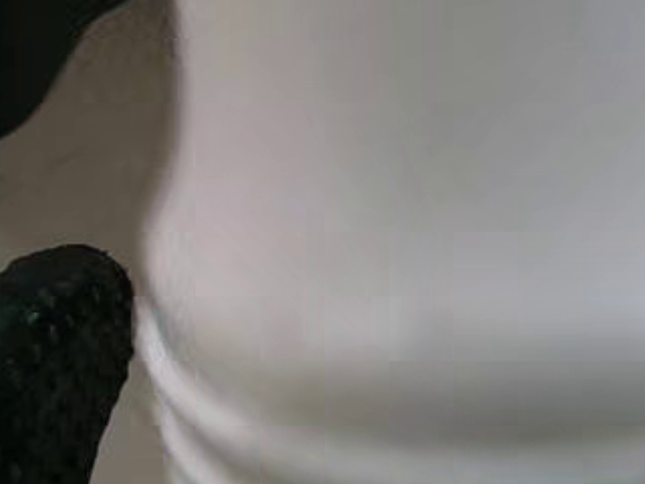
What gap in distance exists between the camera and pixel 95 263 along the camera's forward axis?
0.092 meters

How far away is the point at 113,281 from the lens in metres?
0.092

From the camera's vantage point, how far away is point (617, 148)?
0.060 metres

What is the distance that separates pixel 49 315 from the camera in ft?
0.257

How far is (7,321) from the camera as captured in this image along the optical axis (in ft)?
0.247

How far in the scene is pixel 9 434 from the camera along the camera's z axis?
0.221ft

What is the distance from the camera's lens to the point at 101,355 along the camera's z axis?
0.086 meters

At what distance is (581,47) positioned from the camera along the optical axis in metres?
0.058

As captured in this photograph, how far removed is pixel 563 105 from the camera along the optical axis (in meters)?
0.059
